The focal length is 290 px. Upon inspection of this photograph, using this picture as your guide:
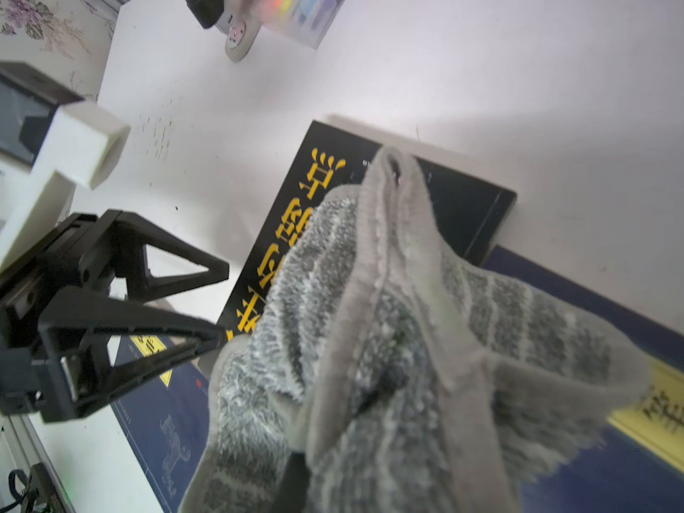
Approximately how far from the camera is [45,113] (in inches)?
4.65

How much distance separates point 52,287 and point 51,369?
4.2cm

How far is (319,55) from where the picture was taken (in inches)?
9.74

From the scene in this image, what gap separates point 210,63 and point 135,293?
276 mm

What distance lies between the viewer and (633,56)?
14.7cm

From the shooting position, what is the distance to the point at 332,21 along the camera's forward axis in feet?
0.802

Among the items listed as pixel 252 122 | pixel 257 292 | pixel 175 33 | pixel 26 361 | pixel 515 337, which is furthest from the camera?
pixel 175 33

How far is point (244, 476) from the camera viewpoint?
0.106 metres

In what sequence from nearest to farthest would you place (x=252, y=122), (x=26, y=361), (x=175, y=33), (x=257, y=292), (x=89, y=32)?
(x=26, y=361)
(x=257, y=292)
(x=252, y=122)
(x=175, y=33)
(x=89, y=32)

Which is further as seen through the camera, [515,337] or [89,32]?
[89,32]

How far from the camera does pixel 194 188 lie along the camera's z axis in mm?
313

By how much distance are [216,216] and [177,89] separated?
0.207 meters

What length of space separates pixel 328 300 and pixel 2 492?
79.8 cm

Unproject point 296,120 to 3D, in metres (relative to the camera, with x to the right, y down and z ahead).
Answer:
(-0.041, -0.111, 0.250)

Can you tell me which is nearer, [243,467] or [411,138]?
[243,467]

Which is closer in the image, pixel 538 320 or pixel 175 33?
pixel 538 320

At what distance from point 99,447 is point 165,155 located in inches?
13.86

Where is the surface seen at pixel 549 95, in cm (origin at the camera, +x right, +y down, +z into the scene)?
(11.0, -8.1, 16.1)

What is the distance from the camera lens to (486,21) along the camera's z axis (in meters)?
0.181

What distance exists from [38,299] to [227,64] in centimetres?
28.6

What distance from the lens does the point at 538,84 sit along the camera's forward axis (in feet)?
0.538

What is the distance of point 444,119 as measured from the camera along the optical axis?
0.188 meters

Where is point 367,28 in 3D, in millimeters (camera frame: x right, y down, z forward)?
(19, -166, 226)
